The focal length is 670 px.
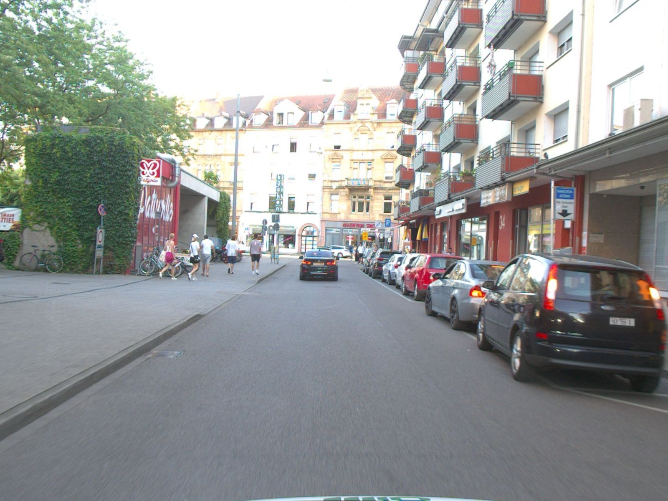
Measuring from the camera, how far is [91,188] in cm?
2639

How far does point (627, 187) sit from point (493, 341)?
9.99 metres

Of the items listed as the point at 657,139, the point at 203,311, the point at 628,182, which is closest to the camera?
the point at 657,139

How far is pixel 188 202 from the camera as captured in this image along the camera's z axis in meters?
44.9

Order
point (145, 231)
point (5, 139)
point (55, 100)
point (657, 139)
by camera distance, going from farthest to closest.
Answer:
1. point (5, 139)
2. point (55, 100)
3. point (145, 231)
4. point (657, 139)

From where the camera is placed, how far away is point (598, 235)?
20.2 m

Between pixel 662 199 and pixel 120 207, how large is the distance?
19119 mm

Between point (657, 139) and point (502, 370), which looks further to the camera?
point (657, 139)

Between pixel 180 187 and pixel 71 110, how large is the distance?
645 cm

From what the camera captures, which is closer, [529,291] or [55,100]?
[529,291]

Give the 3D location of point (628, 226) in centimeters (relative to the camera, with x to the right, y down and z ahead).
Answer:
(885, -70, 2017)

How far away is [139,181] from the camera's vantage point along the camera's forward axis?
88.7ft

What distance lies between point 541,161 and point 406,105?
36.3 metres

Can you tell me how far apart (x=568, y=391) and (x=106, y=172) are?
22348mm

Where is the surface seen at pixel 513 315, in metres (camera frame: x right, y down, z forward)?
(2.36, 0.82, 8.83)

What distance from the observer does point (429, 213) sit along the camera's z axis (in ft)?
153

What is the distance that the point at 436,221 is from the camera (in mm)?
45267

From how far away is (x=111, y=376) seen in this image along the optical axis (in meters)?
8.01

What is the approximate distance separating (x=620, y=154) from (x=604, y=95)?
3188 millimetres

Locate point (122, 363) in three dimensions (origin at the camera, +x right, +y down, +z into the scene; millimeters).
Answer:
(-2698, 1370, 8620)

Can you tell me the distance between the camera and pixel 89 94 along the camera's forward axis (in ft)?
124

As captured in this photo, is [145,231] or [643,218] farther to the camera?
[145,231]

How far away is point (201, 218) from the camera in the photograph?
147 ft
